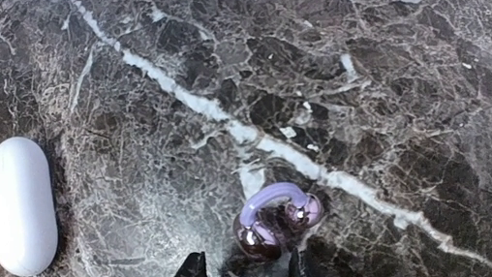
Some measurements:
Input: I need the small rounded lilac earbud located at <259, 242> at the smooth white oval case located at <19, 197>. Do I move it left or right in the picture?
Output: left
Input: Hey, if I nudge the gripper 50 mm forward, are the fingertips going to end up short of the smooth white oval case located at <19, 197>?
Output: no
